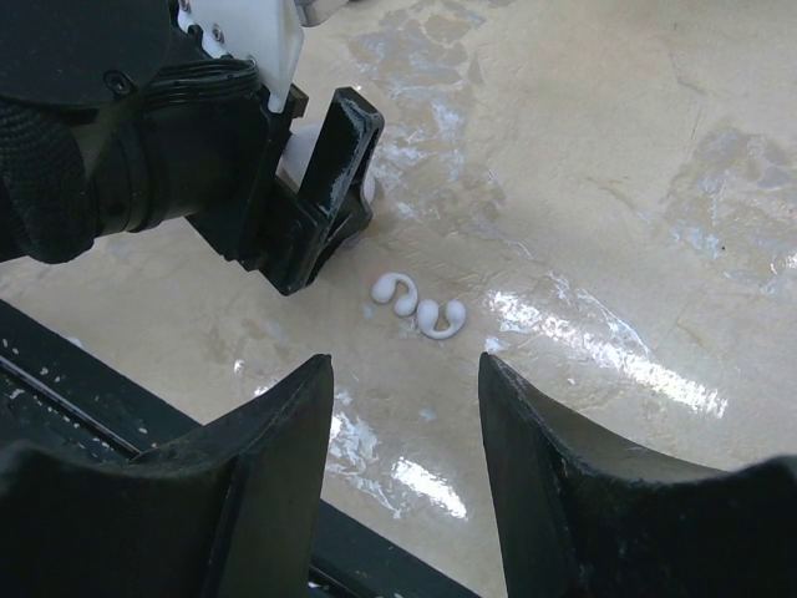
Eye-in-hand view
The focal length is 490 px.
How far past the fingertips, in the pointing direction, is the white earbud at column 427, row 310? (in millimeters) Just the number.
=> 92
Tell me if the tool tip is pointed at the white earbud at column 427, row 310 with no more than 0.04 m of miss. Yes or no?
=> no
